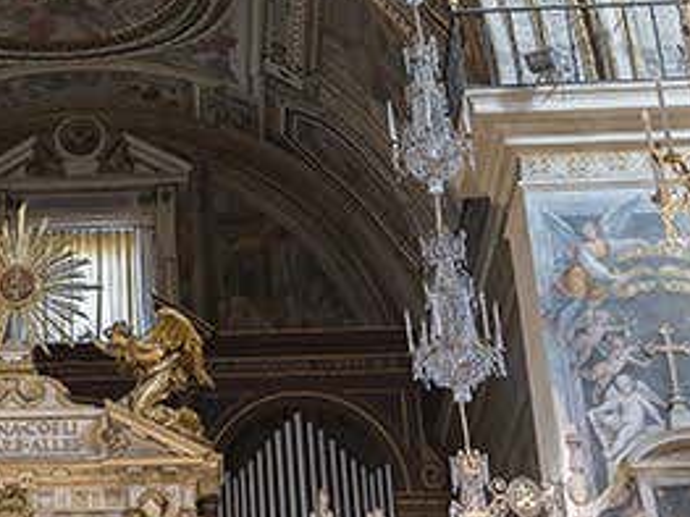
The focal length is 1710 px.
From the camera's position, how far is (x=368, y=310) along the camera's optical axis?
764 inches

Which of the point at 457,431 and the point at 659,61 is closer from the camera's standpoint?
the point at 659,61

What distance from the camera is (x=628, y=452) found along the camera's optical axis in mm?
10981

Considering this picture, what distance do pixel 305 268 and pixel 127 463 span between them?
6588mm

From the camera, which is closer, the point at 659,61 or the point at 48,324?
the point at 659,61

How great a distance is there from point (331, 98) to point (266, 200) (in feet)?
9.89

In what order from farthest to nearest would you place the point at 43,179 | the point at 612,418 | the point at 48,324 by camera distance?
1. the point at 43,179
2. the point at 48,324
3. the point at 612,418

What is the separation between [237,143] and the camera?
64.6 ft

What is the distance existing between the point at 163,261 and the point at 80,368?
7.02 ft

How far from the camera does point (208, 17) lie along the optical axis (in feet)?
58.0

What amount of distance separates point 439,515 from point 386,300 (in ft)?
9.85

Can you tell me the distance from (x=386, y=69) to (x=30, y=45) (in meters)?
4.71

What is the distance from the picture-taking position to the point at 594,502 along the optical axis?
35.2 ft

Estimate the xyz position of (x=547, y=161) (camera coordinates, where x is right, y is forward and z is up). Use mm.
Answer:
(1313, 12102, 652)

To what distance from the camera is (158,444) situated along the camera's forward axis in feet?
45.6

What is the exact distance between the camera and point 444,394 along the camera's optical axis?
56.7ft

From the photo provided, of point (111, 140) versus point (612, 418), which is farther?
point (111, 140)

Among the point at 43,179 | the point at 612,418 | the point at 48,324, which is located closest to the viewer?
the point at 612,418

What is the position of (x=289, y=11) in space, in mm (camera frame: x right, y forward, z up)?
(-559, 16784, 2380)

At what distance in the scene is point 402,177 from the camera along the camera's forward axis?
1589 cm

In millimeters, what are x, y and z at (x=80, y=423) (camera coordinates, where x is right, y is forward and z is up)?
(-2183, 14033, -1371)

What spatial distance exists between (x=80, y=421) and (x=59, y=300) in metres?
3.29

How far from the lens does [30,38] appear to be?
59.8ft
